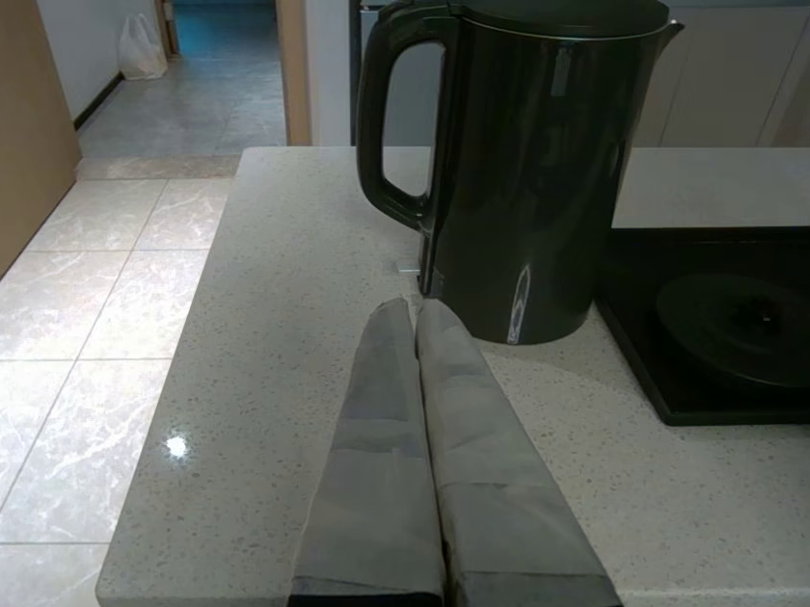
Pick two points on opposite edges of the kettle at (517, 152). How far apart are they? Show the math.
True span: about 18.6 cm
Endpoints: (358, 100), (620, 186)
Apparent span = sqrt((620 - 358)^2 + (186 - 100)^2) = 276 px
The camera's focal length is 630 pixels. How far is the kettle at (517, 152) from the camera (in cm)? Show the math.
Depth = focal length * true span / apparent span = 630 * 18.6 / 276 = 42.5 cm
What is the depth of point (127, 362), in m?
1.816
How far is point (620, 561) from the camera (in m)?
0.339
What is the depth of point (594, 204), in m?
0.417
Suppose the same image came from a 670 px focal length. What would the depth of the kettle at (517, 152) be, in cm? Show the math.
Depth = focal length * true span / apparent span = 670 * 18.6 / 276 = 45.2 cm
